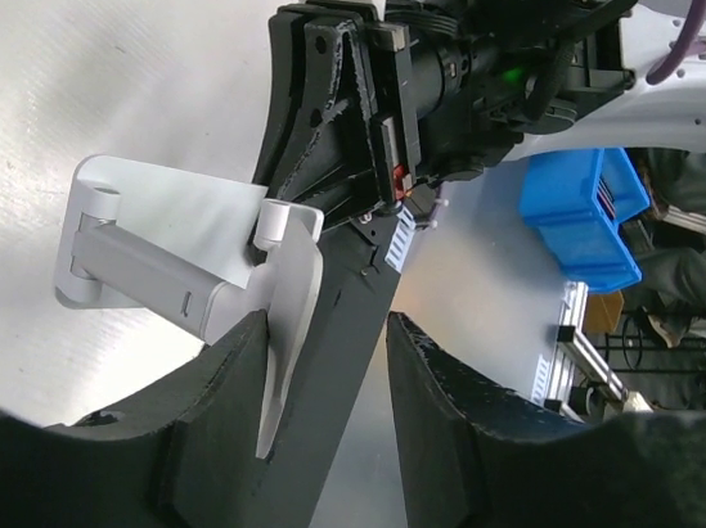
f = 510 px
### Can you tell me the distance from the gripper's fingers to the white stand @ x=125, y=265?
Measured from the fingertips, the white stand @ x=125, y=265 is 8.3 centimetres away.

